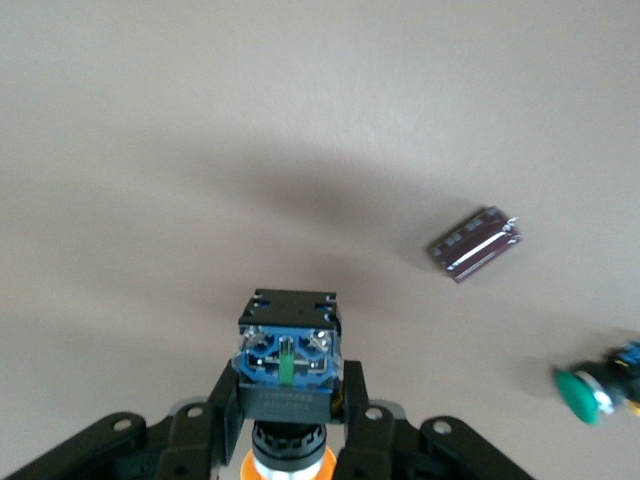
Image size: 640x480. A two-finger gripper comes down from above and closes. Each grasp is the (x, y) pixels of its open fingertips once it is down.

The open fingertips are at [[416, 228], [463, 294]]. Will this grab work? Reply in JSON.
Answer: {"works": true}

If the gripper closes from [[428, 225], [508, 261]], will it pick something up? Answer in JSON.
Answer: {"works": true}

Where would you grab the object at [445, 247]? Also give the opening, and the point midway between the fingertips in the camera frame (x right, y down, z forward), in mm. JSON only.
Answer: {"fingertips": [[450, 212], [490, 268]], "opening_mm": 51, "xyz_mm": [104, 0, 271]}

